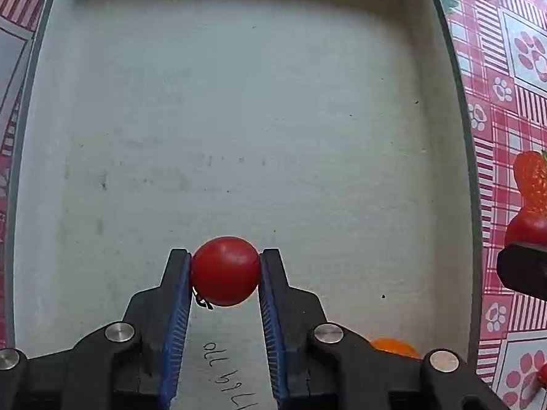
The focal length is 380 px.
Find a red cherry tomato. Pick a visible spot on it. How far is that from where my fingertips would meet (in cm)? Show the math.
Where the fingertips would meet: at (224, 261), depth ≈ 13.1 cm
Red cherry tomato: at (225, 279), depth ≈ 11.1 cm
Forward = object depth - fingertip depth = 11.1 - 13.1 = -2.0 cm
Right of the fingertips ≈ 0.0 cm
Down from the fingertips ≈ 0.1 cm
Total distance = sqrt(forward^2 + right^2 + down^2) = sqrt((-2.0)^2 + 0.0^2 + 0.1^2) = 2.0 cm
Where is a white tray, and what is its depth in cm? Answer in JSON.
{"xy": [222, 63], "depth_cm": 19.2}
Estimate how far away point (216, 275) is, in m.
0.11
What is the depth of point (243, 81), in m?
0.19
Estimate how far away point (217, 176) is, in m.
0.18
